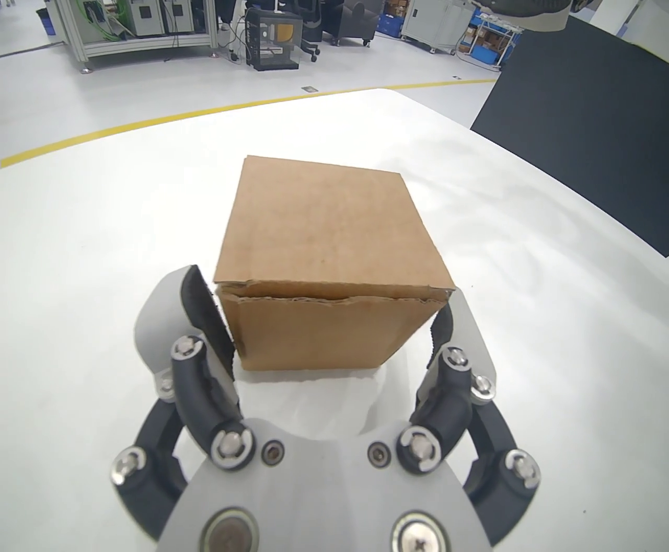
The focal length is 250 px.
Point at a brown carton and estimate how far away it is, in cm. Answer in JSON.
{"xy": [325, 234], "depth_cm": 10.1}
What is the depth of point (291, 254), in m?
0.091
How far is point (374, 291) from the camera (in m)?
0.090
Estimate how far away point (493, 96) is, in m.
0.779
